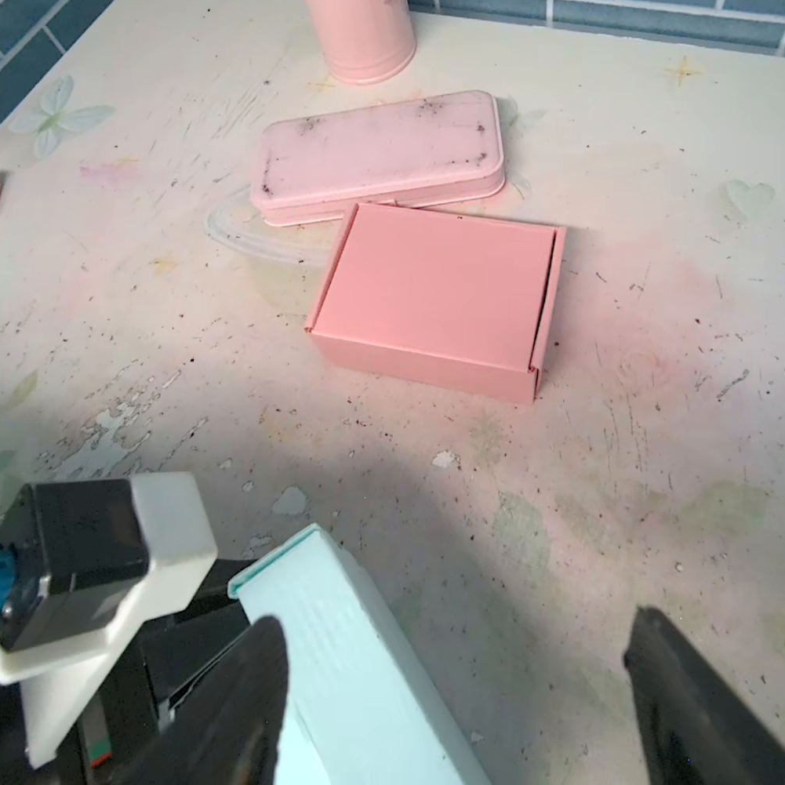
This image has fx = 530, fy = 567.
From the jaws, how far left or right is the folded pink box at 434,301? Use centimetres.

Left: 0.6 centimetres

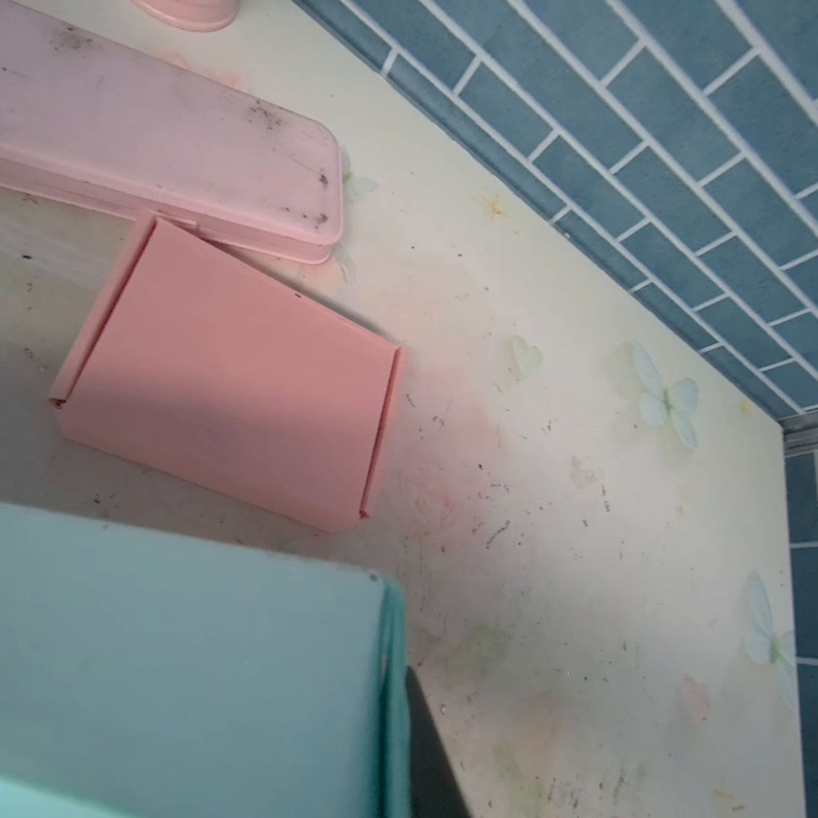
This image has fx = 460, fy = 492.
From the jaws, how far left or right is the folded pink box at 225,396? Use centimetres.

Left: 6.6 centimetres

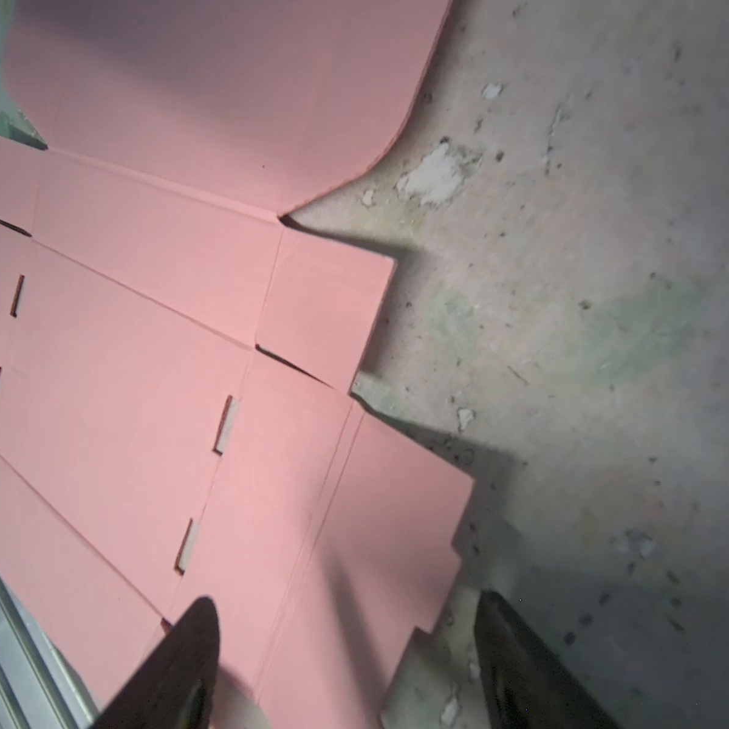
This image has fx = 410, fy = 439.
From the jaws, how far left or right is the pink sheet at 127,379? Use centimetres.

Left: 8.1 centimetres

